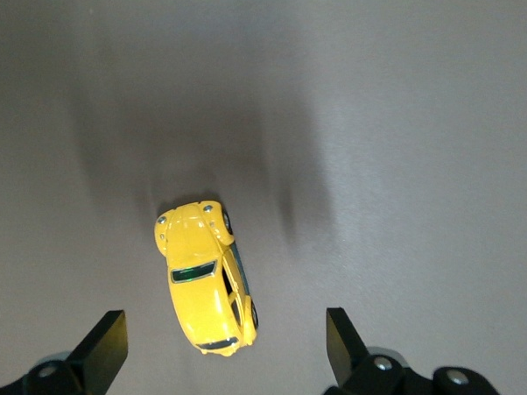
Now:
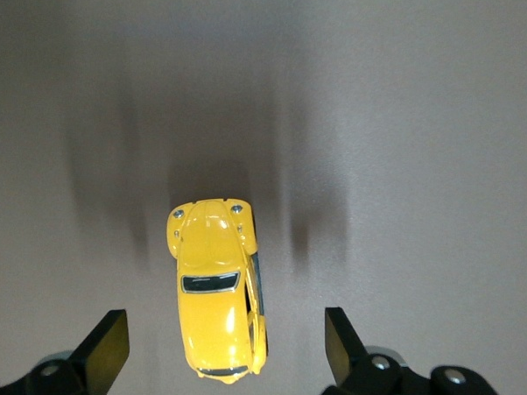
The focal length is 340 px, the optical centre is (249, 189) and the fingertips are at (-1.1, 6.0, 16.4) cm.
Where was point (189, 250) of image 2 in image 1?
[174, 249]
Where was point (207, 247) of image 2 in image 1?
[188, 244]
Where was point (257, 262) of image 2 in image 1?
[236, 250]
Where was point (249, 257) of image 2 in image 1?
[227, 247]
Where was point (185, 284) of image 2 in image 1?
[174, 276]
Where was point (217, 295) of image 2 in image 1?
[200, 281]
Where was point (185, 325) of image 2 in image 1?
[178, 309]
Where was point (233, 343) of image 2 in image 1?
[220, 319]
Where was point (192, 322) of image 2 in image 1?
[184, 306]
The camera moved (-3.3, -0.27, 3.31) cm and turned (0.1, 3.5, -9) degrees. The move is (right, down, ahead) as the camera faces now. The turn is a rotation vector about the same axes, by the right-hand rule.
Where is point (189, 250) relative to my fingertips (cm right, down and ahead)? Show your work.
In image 1: (174, 249)
Lens distortion: small
Corrected for the turn = (174, 249) rotated by (-0.1, -3.5, 9) degrees = (143, 236)
Shift in x = 143 - 189 = -46 px
Pixels from centre = 143 - 249 = -106 px
Depth = (focal length × move right - pixels from centre × move ahead) / shift = (340 × (-3.3) - (-106) × 3.31) / (-46) = (-1122 - (-350.86)) / (-46) = -771.14 / (-46) = 16.8 cm
Right of the camera = (x - centre x) × depth / focal length = (189 - 249) × 16.8 / 340 = -3.0 cm
Down from the camera = (y - centre y) × depth / focal length = (250 - 189) × 16.8 / 340 = 3.0 cm
From the fingertips = (right, down, depth) - fingertips = (-3.0, 3.0, 16.8) - (-1.1, 6.0, 16.4) = (-1.9, -3.0, 0.4) cm
Between the fingers? no
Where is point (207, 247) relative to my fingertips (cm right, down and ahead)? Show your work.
In image 1: (188, 244)
Lens distortion: small
Corrected for the turn = (188, 244) rotated by (-0.1, -3.5, 9) degrees = (158, 233)
Shift in x = 158 - 207 = -49 px
Pixels from centre = 158 - 249 = -91 px
Depth = (focal length × move right - pixels from centre × move ahead) / shift = (340 × (-3.3) - (-91) × 3.31) / (-49) = (-1122 - (-301.21)) / (-49) = -820.79 / (-49) = 16.8 cm
Right of the camera = (x - centre x) × depth / focal length = (207 - 249) × 16.8 / 340 = -2.1 cm
Down from the camera = (y - centre y) × depth / focal length = (247 - 189) × 16.8 / 340 = 2.9 cm
From the fingertips = (right, down, depth) - fingertips = (-2.1, 2.9, 16.8) - (-1.1, 6.0, 16.4) = (-1.0, -3.1, 0.4) cm
Between the fingers? no
